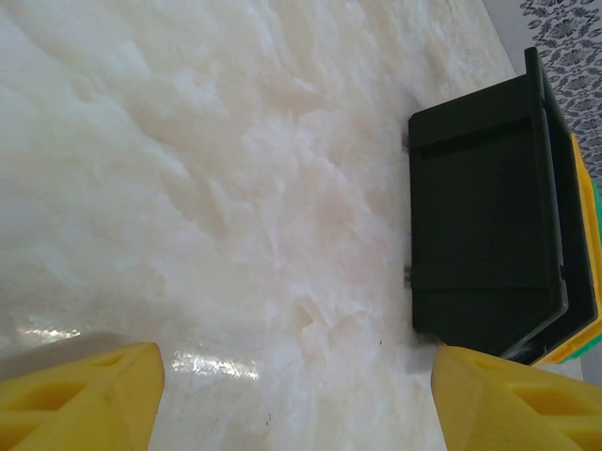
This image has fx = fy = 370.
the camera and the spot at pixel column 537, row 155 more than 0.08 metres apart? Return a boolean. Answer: true
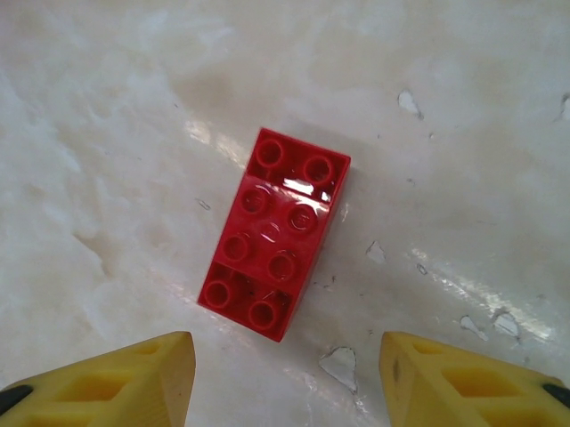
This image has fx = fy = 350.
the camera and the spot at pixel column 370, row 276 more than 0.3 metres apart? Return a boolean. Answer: false
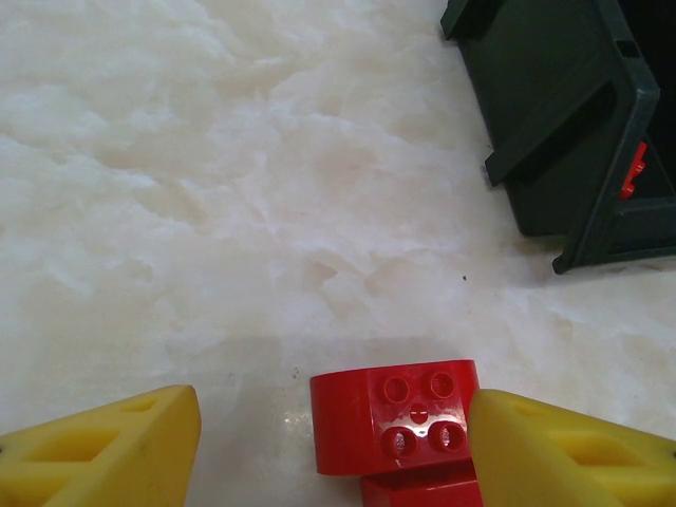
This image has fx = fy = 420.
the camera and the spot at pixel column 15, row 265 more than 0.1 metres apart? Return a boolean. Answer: true
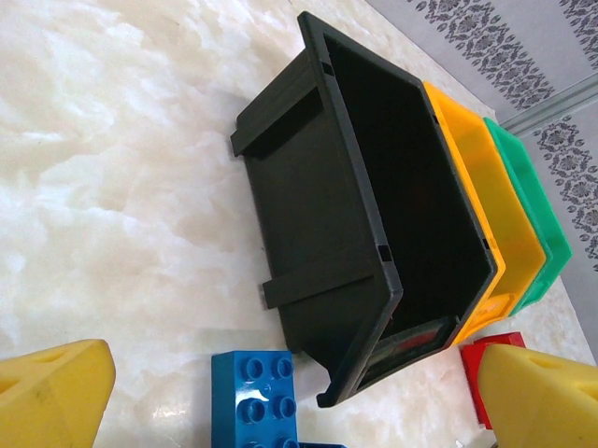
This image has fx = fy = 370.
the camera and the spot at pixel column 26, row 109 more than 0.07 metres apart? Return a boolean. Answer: true
